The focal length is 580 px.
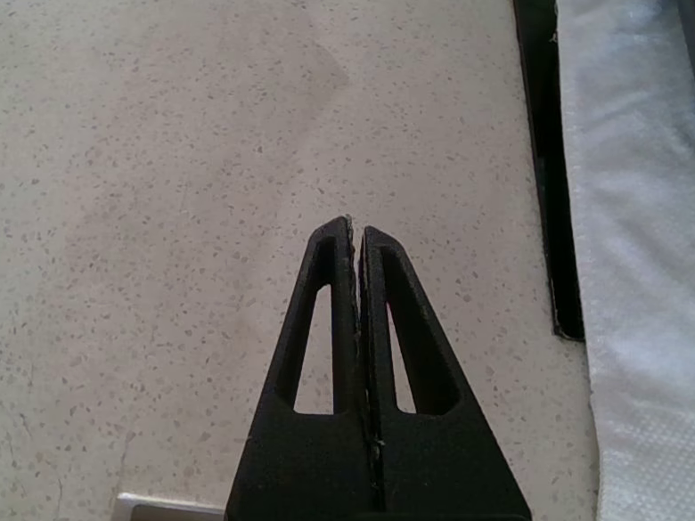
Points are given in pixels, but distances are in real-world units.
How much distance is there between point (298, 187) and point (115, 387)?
0.16 meters

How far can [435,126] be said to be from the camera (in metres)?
0.40

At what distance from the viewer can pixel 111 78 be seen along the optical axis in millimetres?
391

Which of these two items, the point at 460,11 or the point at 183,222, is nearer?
the point at 183,222

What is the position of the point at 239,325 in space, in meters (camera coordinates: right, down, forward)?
(-0.059, 0.035, 0.313)

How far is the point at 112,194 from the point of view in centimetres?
34.5

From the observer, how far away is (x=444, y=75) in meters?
0.43

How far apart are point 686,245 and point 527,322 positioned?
0.11 metres

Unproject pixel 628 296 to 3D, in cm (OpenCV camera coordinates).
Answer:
(15.6, 2.0, 34.0)

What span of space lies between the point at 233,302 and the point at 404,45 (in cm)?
24.5

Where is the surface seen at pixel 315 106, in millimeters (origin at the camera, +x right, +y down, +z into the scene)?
(-22, -106, 400)

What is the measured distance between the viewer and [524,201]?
37.8cm

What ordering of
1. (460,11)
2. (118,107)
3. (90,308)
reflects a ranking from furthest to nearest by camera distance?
(460,11), (118,107), (90,308)

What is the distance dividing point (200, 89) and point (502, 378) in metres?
0.27

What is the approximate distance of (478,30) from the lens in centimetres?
46.0

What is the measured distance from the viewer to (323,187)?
365mm

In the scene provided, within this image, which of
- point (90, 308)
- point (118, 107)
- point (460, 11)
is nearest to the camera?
point (90, 308)

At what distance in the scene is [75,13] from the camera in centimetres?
42.1

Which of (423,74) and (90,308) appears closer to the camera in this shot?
(90,308)

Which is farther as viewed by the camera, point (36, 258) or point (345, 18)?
point (345, 18)

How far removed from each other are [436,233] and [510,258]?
45 mm

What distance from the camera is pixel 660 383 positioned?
320 mm

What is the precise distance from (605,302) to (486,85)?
18.0cm
